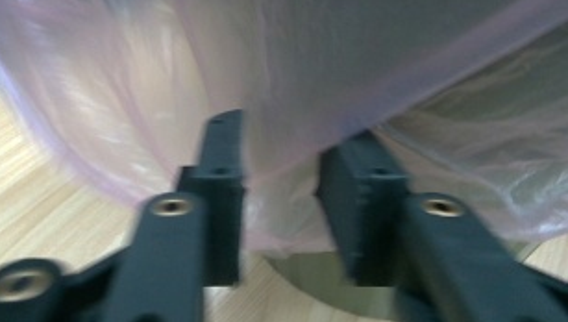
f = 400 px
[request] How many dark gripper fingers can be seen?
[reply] There are two dark gripper fingers.
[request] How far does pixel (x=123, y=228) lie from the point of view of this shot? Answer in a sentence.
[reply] I'd estimate 9.5 inches.
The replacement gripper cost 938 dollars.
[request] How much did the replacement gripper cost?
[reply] 938 dollars
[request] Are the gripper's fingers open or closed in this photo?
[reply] Open, with a gap between them
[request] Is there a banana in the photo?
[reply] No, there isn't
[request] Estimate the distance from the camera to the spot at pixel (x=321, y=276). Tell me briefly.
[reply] Roughly 8.0 inches.
